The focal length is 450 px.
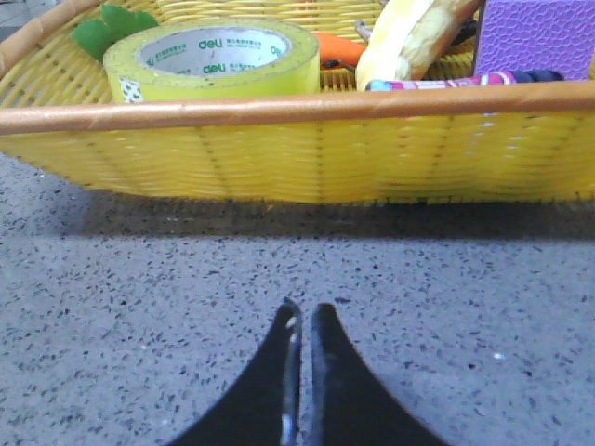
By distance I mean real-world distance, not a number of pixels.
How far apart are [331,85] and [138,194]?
0.558 feet

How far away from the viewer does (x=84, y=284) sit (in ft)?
0.617

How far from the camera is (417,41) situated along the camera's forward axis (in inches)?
10.85

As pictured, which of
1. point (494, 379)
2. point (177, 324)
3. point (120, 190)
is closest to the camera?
point (494, 379)

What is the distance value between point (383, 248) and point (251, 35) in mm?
160

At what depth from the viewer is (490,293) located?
178 millimetres

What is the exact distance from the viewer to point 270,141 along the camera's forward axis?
0.170m

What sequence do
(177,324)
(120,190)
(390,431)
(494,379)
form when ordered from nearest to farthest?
(390,431), (494,379), (177,324), (120,190)

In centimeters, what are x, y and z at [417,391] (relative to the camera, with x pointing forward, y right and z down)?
(14.7, 3.8, 5.7)

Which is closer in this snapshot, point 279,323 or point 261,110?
point 279,323

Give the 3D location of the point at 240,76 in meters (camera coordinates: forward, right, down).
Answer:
(0.207, -0.028, -0.062)

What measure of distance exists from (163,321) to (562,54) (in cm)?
25.6

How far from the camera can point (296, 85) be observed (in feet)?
0.723

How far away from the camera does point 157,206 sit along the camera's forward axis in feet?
0.751

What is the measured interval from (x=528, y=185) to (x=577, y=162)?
22mm

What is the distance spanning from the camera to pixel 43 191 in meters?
0.242

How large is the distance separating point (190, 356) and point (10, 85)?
0.529 ft

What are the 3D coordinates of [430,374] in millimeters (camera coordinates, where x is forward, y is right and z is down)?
(152, 43, 54)

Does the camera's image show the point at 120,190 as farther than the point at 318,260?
Yes

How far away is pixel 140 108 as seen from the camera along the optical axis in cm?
16.0

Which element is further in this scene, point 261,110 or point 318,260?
point 318,260

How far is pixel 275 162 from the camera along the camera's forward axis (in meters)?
0.183
